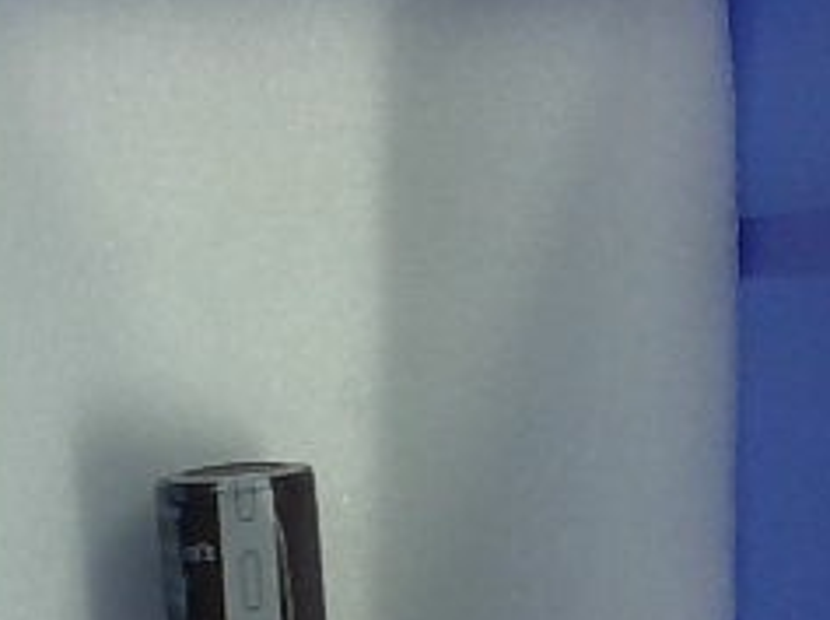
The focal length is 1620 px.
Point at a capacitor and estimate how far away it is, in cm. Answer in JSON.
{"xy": [243, 558], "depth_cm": 30.3}
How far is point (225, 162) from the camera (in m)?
0.333
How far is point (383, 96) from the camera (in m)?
0.335
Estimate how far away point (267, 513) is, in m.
0.304
